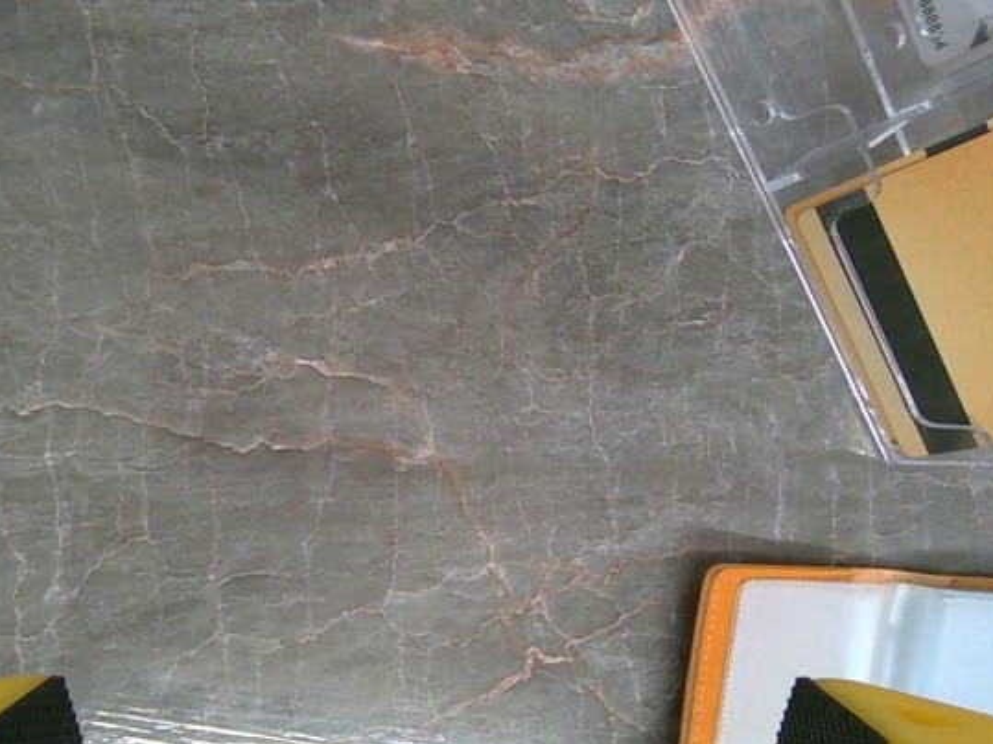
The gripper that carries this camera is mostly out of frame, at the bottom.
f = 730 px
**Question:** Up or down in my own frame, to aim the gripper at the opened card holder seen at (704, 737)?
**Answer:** Shift down.

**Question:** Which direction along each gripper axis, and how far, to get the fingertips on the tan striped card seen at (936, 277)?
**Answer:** It's 13.5 cm right, 2.9 cm up and 12.4 cm forward in the gripper's frame.

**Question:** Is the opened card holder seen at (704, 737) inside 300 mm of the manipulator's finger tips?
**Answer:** yes

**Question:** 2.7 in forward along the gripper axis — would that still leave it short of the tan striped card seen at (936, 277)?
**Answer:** yes

